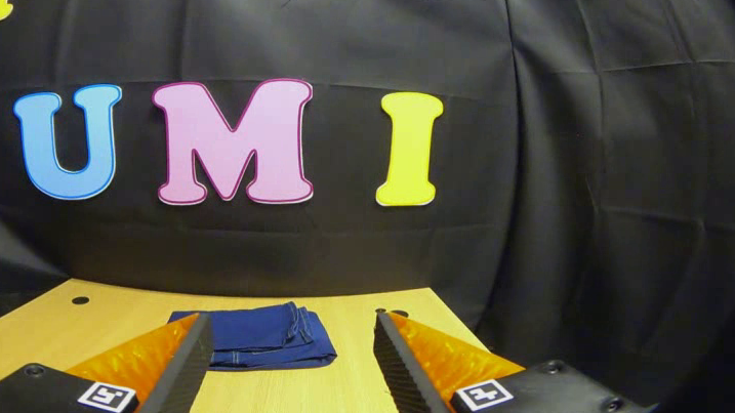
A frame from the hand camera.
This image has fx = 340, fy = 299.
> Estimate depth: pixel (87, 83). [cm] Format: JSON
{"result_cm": 46.3}
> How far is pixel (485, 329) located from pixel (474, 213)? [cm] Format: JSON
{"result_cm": 40.6}
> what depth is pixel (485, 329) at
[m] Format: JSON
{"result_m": 0.890}
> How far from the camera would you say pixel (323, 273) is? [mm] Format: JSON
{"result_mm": 753}
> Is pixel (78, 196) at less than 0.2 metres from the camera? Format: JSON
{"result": false}
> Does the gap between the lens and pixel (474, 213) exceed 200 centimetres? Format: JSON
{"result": false}
